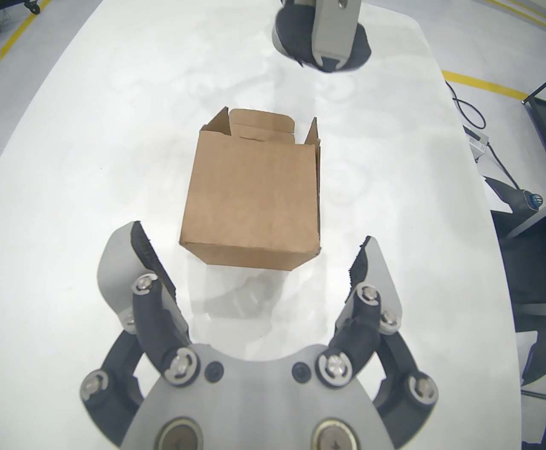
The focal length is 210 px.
1. depth check: point (332, 41) beyond the smooth white table at pixel (106, 128)? Return a boolean.
False
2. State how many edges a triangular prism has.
A triangular prism has nine edges.
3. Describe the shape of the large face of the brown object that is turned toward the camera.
It is roughly square.
4. If I'm looking through this camera, how far away is the small brown corrugated-cardboard carton at pixel (255, 201)? Roughly is fine. Write numbers in words.
Twelve centimetres
5. depth from camera for point (54, 273)
Roughly is fine. Write numbers in words.
Seventeen centimetres
6. I want to know how far point (413, 272) is from the camera. Roughly is fine. Write numbers in words.
Twenty centimetres
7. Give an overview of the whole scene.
A brown cardboard box with its flaps open at one end sits on a white table, in front of the two open fingers of a gripper. Part of another grey and black device reaches in at the top of the view. Around the table, a grey floor with yellow lines is visible, along with some cables and dark equipment on the right.
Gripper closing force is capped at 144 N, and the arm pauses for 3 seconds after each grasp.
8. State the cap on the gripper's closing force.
144 N
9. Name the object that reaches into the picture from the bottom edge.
It is a grey and black two-fingered gripper.
